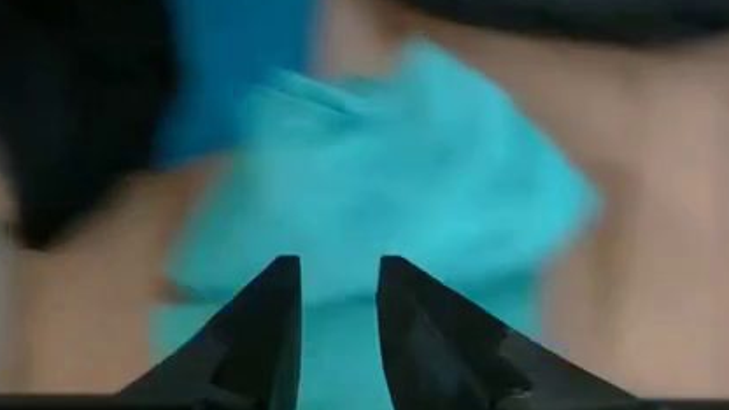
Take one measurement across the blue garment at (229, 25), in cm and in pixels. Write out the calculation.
Real span ≈ 8.4 cm
Edges: (175, 26), (309, 24)
Apparent span = √((309 − 175)² + (26 − 24)²) = 134 px
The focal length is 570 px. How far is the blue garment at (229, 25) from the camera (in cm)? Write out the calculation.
Depth = focal length × real span ÷ apparent span = 570 × 8.4 ÷ 134 = 35.7 cm
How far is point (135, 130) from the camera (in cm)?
32.1
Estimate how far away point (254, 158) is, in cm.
33.7
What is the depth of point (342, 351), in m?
0.322
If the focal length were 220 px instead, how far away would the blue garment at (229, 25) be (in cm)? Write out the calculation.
Depth = focal length × real span ÷ apparent span = 220 × 8.4 ÷ 134 = 13.8 cm
